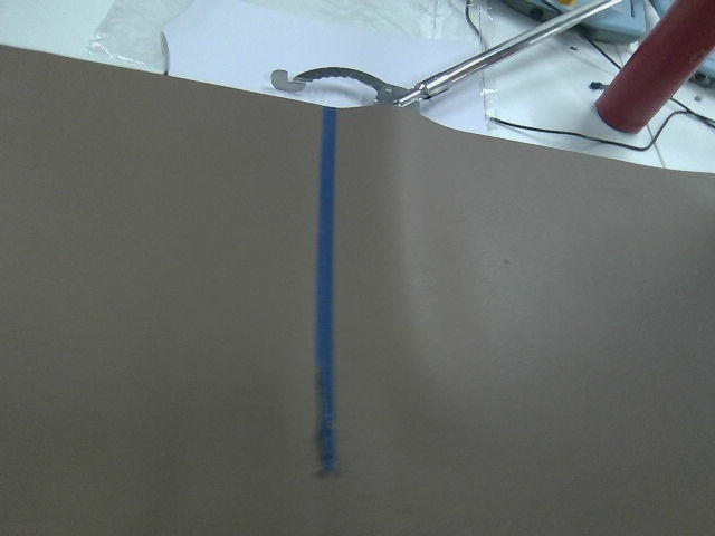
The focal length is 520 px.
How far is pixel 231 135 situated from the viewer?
1.138 ft

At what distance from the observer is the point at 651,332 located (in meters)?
0.341

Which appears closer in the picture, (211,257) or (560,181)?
(211,257)

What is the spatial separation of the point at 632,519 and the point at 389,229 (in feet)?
0.693

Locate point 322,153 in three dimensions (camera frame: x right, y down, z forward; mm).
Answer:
(-25, -81, 357)

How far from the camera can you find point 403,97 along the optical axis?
1.722 feet

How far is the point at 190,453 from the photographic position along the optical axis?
24.3 cm

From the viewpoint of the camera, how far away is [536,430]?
0.287 metres

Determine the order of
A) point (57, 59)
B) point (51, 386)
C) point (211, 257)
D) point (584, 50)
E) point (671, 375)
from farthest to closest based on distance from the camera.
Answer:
point (584, 50) → point (57, 59) → point (671, 375) → point (211, 257) → point (51, 386)

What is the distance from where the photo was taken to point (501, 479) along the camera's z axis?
26.9cm

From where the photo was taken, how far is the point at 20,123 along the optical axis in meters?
0.314

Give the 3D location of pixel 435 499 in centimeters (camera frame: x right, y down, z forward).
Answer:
(3.8, 11.3, 25.6)

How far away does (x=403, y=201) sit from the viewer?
0.351 m

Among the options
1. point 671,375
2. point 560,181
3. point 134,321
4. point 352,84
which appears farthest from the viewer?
point 352,84

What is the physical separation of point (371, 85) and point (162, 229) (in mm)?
316

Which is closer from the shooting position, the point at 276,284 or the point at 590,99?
the point at 276,284

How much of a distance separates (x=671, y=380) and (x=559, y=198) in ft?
0.476

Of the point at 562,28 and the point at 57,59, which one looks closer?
the point at 57,59

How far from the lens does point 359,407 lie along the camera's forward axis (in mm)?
271

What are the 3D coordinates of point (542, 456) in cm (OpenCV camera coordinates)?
(9.9, 10.0, 28.0)

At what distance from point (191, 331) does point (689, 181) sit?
41.0 centimetres

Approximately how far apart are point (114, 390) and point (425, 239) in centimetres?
19.9

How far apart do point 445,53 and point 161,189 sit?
42.6 centimetres
